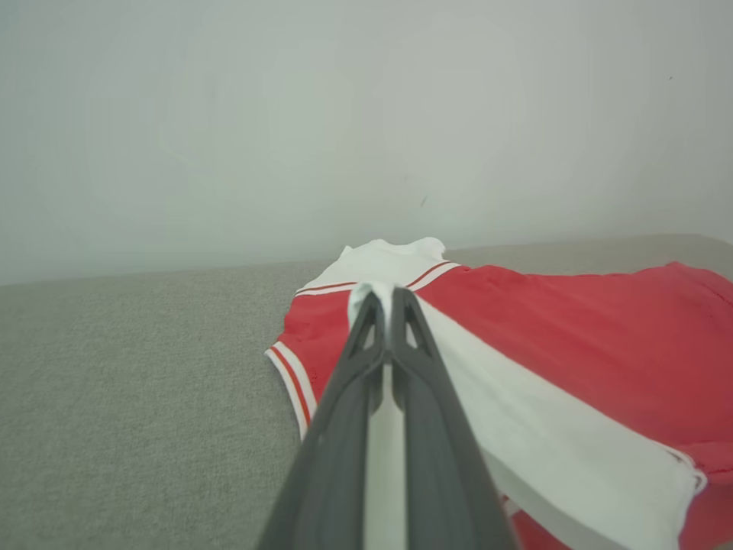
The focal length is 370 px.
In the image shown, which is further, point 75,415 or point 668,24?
point 668,24

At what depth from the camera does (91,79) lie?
15.19 inches

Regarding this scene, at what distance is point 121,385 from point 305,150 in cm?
34.0

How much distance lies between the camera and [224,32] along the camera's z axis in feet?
1.292

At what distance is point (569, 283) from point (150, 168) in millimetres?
487

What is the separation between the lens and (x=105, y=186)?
43.9 cm

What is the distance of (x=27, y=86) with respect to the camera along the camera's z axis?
1.233ft

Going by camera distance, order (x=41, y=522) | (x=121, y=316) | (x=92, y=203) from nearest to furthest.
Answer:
(x=41, y=522), (x=121, y=316), (x=92, y=203)

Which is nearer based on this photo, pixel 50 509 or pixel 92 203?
pixel 50 509

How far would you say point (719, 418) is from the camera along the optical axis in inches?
9.36

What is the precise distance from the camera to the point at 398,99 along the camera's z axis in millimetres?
470

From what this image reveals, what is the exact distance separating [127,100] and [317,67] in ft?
0.681

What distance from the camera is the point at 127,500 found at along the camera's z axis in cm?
17.7

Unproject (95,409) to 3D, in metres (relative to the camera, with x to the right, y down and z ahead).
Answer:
(-0.164, 0.082, 0.220)

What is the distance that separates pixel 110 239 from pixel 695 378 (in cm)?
63.2

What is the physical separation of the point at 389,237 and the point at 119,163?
13.97 inches

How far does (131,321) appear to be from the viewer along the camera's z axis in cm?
29.1

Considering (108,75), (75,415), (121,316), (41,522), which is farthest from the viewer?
(108,75)

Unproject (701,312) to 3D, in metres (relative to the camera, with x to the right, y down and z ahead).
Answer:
(0.329, 0.037, 0.334)

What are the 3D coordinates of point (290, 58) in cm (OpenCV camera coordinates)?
(-8.4, -24.2, 42.0)

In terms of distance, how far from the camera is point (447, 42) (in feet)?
1.469

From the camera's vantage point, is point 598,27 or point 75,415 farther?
point 598,27

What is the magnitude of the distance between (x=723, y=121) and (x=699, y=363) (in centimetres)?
59.8
